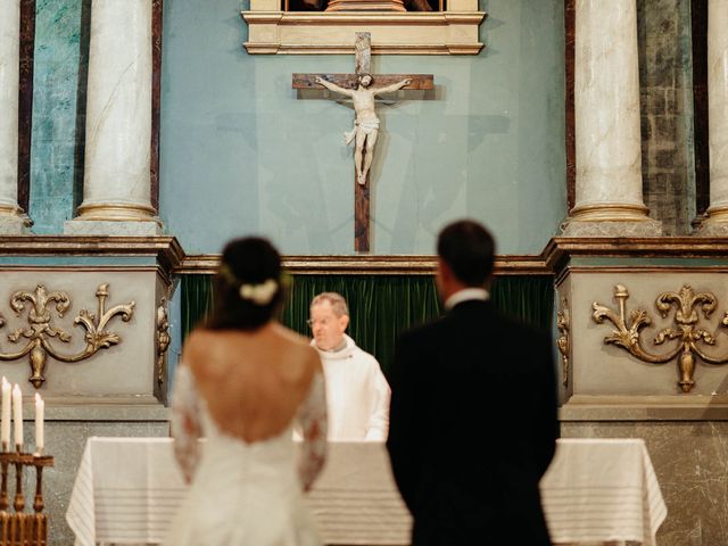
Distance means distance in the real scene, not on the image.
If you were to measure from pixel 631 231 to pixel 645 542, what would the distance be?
365 centimetres

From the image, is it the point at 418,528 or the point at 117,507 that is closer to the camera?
the point at 418,528

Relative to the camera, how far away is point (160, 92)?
1215cm

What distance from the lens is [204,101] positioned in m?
12.2

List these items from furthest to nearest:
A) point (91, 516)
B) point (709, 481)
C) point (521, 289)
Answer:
point (521, 289)
point (709, 481)
point (91, 516)

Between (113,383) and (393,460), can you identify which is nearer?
(393,460)

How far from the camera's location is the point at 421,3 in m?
12.4

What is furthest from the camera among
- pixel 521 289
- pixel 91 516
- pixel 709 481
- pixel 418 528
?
pixel 521 289

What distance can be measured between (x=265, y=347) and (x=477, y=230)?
2.49 feet

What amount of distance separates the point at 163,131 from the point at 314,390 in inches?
312

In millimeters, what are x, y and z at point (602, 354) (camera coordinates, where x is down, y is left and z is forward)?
(575, -1686, 9867)

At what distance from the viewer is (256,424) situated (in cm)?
439

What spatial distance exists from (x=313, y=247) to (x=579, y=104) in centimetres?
262

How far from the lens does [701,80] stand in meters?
11.8

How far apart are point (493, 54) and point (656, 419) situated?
4.10m

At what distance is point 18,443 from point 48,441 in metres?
2.38

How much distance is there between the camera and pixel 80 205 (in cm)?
1118

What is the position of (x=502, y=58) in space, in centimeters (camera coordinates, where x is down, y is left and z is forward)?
(-188, -121, 1223)

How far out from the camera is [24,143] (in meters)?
11.8

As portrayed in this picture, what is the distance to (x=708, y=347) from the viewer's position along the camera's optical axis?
9.88 meters

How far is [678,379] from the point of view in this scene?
981 centimetres

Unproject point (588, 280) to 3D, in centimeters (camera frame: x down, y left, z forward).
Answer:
(5, -161, 999)
